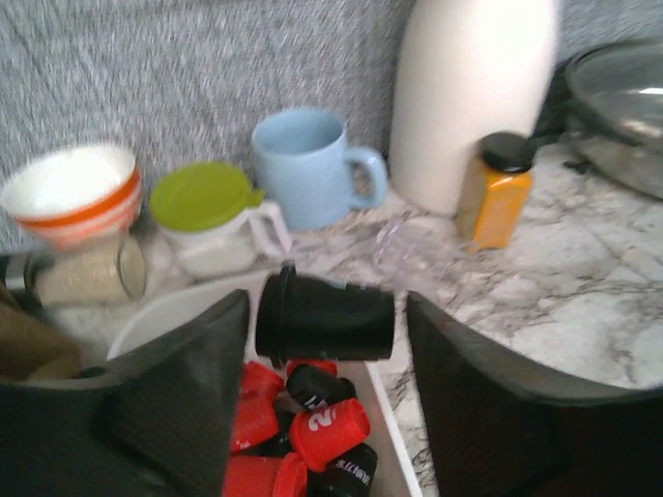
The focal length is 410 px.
A string stretched from point 261,388 to point 416,221 would measure 0.238 meters.
The distance from the camera to point 261,388 is 0.271 meters.
The distance from the camera to point 416,221 is 0.422 meters.
Seen from the camera, point 210,287 lies at a depth of 0.293 meters.
